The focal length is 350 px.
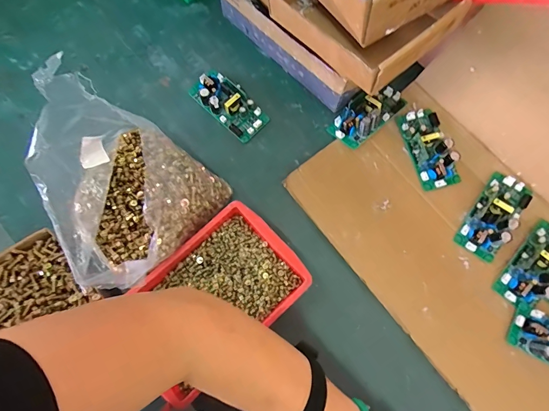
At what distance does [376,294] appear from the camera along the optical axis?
0.443 meters

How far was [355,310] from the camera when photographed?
43.8 centimetres

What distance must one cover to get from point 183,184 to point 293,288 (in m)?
0.175

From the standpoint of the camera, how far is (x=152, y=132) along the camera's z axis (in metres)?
0.403

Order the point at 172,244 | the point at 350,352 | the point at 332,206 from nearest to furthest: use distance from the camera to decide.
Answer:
the point at 172,244, the point at 350,352, the point at 332,206

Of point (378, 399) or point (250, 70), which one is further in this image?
point (250, 70)

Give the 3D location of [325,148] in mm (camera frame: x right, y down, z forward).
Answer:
(72, -81, 489)

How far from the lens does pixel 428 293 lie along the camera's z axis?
44.2 cm

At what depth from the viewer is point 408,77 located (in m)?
0.515

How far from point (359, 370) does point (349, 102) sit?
1.168 ft

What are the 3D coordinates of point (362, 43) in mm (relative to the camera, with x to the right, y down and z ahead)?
(87, -160, 342)

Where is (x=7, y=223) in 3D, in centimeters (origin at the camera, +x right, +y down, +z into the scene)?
(-35.9, 2.4, 46.5)

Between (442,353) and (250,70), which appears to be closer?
(442,353)

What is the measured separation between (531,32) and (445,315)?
365mm

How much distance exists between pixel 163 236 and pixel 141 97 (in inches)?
9.34

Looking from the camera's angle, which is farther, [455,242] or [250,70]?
[250,70]

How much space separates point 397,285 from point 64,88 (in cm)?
43.6

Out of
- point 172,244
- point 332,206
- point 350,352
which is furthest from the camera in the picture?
point 332,206

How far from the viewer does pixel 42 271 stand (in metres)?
0.410

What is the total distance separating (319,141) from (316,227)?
129 millimetres

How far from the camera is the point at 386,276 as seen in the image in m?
0.447

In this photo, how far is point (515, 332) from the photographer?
426mm

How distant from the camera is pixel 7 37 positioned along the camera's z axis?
0.530 meters
